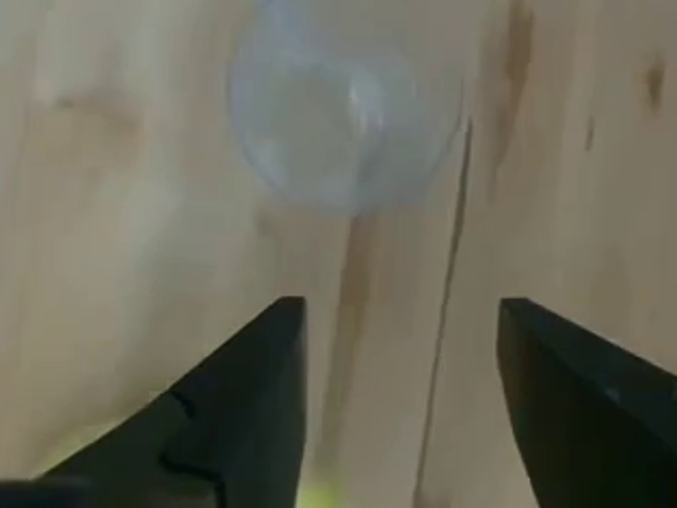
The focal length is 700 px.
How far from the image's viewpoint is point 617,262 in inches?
12.14

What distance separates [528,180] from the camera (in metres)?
0.301

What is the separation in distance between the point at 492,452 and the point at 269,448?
245 millimetres

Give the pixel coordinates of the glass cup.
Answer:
(344, 102)

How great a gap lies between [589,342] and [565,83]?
239 mm

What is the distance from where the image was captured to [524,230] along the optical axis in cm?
30.1

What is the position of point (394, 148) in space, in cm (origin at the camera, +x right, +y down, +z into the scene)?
(2.4, -4.4, 29.1)

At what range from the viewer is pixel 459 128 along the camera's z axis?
295mm

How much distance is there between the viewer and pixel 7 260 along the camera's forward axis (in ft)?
0.882

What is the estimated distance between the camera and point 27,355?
0.890ft

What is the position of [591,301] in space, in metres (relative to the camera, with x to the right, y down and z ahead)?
(0.111, 0.021, 0.307)

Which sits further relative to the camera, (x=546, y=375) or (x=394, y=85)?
(x=394, y=85)

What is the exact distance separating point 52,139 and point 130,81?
3.7 cm

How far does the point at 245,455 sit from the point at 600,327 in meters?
0.272

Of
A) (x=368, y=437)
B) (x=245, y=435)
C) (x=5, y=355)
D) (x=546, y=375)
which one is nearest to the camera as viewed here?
(x=245, y=435)

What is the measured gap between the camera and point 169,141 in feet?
0.908

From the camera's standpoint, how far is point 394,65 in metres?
0.290

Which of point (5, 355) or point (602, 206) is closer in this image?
point (5, 355)
